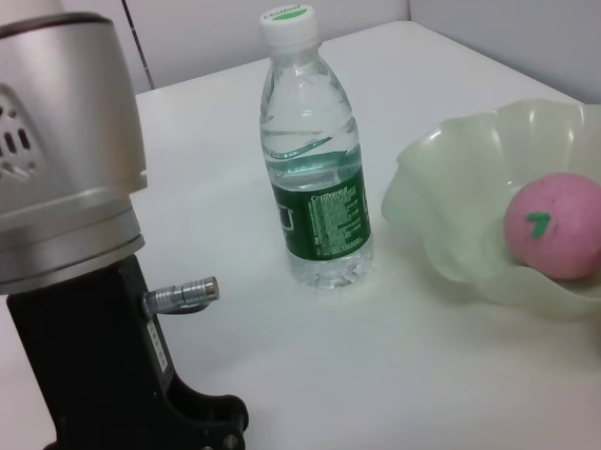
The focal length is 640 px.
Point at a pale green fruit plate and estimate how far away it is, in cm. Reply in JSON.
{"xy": [442, 157], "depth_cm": 46.3}
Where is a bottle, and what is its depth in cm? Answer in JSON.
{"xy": [315, 157], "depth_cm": 37.2}
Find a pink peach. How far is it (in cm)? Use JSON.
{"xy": [563, 225], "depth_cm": 37.1}
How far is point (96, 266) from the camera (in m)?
0.231
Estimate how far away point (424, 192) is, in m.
0.440
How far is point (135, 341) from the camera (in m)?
0.238
